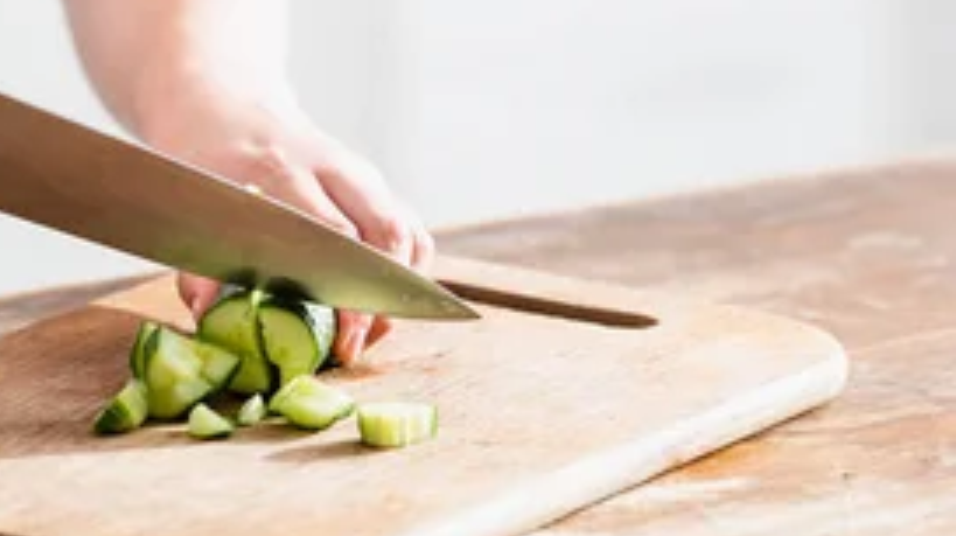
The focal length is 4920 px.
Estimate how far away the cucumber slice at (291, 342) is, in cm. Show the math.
Endpoints: (279, 299), (279, 388)
Real span ≈ 2.8 cm
Apparent span = 388 - 299 = 89 px
Depth = focal length * real span / apparent span = 4920 * 2.8 / 89 = 154.8 cm
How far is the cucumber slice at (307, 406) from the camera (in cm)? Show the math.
Endpoints: (267, 403), (356, 403)
Real span ≈ 2.8 cm
Apparent span = 356 - 267 = 89 px
Depth = focal length * real span / apparent span = 4920 * 2.8 / 89 = 154.8 cm
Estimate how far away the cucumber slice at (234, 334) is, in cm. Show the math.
Endpoints: (230, 286), (239, 395)
Real span ≈ 3.5 cm
Apparent span = sqrt((239 - 230)^2 + (395 - 286)^2) = 109 px
Depth = focal length * real span / apparent span = 4920 * 3.5 / 109 = 158.0 cm
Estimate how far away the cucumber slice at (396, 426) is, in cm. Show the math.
Endpoints: (355, 425), (438, 425)
Real span ≈ 2.5 cm
Apparent span = 438 - 355 = 83 px
Depth = focal length * real span / apparent span = 4920 * 2.5 / 83 = 148.2 cm
